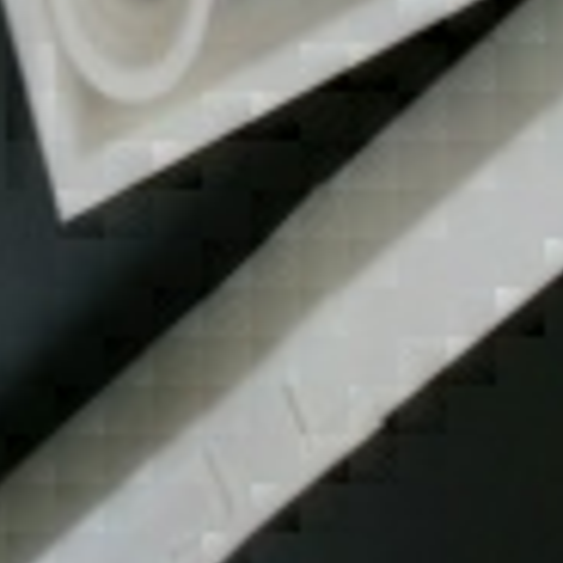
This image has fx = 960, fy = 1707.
Question: In this picture, how far from the camera is the surface at (510,45)?
(1) 760 mm (2) 111 mm (3) 400 mm (4) 210 mm
Answer: 4

Question: From this vantage point, how far off is the border rail at (327,333)?
(1) 210 mm (2) 101 mm
Answer: 1

Question: depth from camera for the surface at (9,260)
(1) 60 mm (2) 461 mm (3) 118 mm (4) 233 mm
Answer: 4

Question: I'd like the distance from the camera to the surface at (321,382).
(1) 723 mm (2) 212 mm (3) 392 mm (4) 115 mm
Answer: 2

Question: depth of the surface at (137,535)
(1) 221 mm (2) 58 mm (3) 90 mm (4) 141 mm
Answer: 1

Question: Could you work out the distance between the surface at (137,535) and the border rail at (327,333)?
(1) 52 mm (2) 20 mm (3) 83 mm (4) 32 mm
Answer: 1

